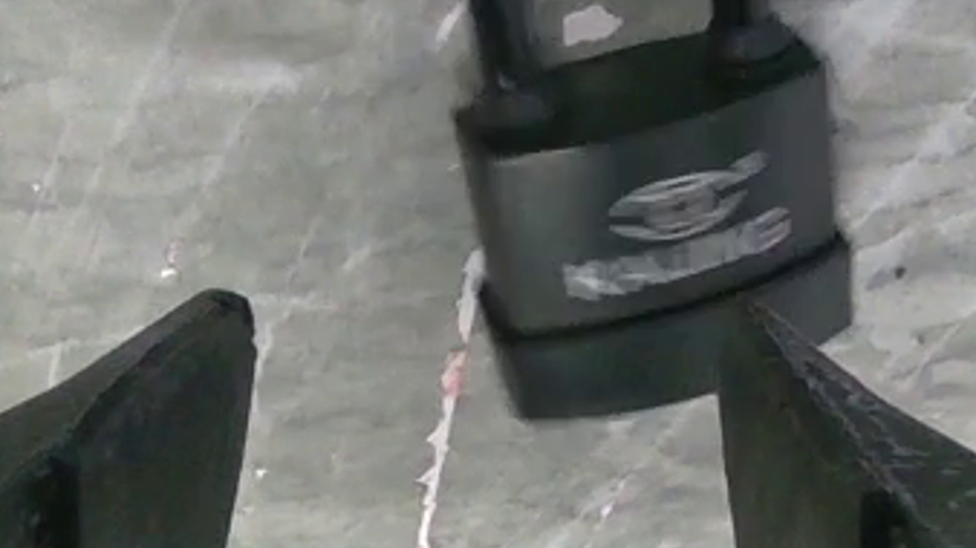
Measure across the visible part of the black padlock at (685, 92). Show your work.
Physical size ≈ 5.2 cm
Edges: (458, 124), (824, 73)
Size in pixels = sqrt((824 - 458)^2 + (124 - 73)^2) = 370 px
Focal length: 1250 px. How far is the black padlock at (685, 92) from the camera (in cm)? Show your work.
Distance from the camera = focal length * physical size / size in pixels = 1250 * 5.2 / 370 = 17.6 cm
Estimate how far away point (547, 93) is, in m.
0.177
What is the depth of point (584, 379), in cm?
18.7
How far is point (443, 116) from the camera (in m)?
0.190
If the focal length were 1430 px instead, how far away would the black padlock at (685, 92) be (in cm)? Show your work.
Distance from the camera = focal length * physical size / size in pixels = 1430 * 5.2 / 370 = 20.1 cm
